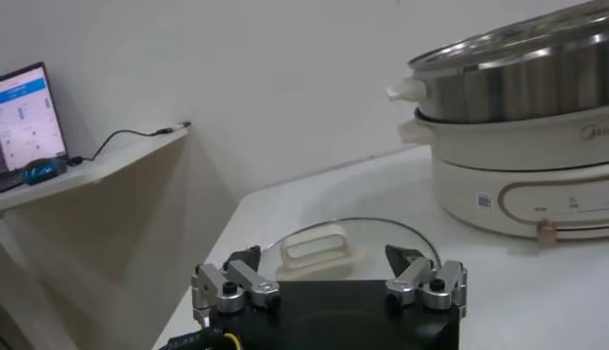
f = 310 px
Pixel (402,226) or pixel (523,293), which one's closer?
Pixel (523,293).
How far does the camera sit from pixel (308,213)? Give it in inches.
Approx. 23.4 inches.
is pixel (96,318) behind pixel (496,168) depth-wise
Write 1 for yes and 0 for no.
1
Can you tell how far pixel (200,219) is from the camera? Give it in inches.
Approx. 34.5 inches.
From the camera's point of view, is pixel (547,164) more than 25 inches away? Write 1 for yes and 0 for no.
0
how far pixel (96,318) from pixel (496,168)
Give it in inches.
Approx. 49.3 inches.
